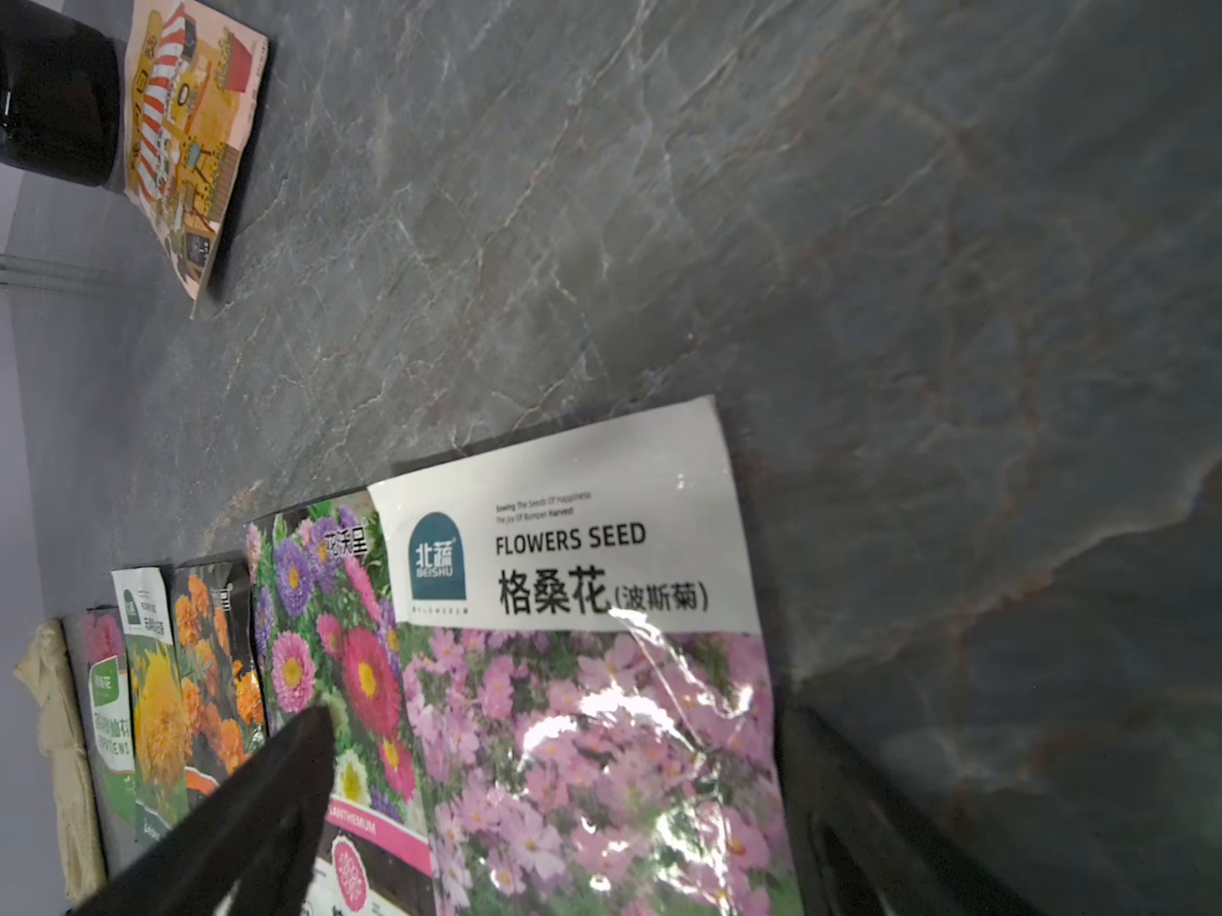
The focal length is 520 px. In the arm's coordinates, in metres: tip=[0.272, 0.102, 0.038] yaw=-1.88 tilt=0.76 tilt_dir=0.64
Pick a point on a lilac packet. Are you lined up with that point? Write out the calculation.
Lilac packet: at (592, 638)
Spot straight below the gripper: (622, 690)
Error right in the picture ~ -0.008 m
Error up in the picture ~ 0.009 m
Picture right, in the arm's axes = (cos(yaw), sin(yaw)) = (cos(-1.88), sin(-1.88)) = (-0.304, -0.953)
Picture up, in the arm's axes = (-sin(yaw), cos(yaw)) = (0.953, -0.304)
Move = error right * picture right + error up * picture up = -0.008 * (-0.304, -0.953) + 0.009 * (0.953, -0.304) = (0.011, 0.005) m
Target = tip + move = (0.272, 0.102) + (0.011, 0.005) = (0.283, 0.107) m
Length of the move = sqrt(0.011**2 + 0.005**2) = 0.012 m
Lined up (within 0.02 m)? 0.012 < 0.02, so yes
